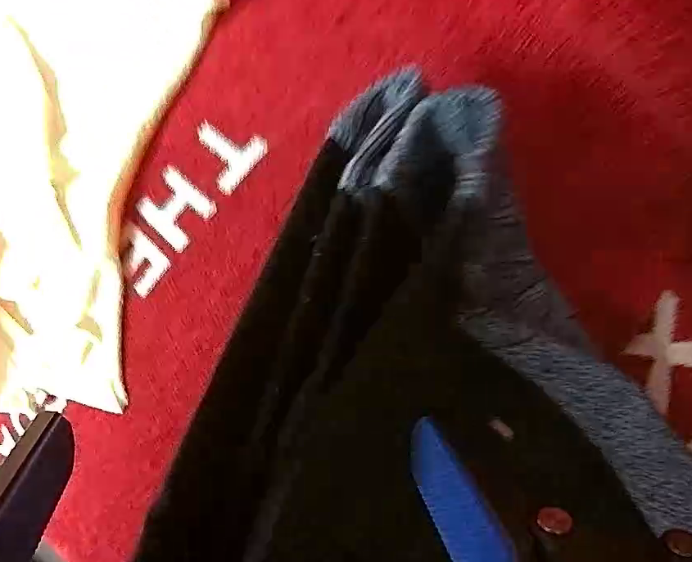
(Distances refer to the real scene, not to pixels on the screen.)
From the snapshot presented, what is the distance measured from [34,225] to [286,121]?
0.150m

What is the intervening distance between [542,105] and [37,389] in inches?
11.97

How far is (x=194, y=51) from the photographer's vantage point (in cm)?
21.7

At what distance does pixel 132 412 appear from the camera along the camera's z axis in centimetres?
24.5

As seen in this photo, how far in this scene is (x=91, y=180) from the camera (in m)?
0.228

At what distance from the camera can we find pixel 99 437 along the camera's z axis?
9.88 inches

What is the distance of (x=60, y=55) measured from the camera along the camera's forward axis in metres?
0.223

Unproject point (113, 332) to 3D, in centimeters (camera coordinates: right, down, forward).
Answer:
(-11.8, 2.7, 23.8)

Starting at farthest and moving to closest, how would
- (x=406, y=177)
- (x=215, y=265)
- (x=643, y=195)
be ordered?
1. (x=215, y=265)
2. (x=643, y=195)
3. (x=406, y=177)

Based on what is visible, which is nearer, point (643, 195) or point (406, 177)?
point (406, 177)

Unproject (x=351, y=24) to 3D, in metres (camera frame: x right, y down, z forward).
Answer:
(0.007, -0.114, 0.205)

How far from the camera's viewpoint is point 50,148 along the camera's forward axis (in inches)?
9.02

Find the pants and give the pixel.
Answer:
[334, 382]

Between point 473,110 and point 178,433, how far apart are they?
0.666 ft

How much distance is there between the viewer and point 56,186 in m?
0.231

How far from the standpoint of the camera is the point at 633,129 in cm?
18.3

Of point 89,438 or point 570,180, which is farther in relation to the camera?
point 89,438

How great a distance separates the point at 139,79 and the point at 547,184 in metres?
0.195
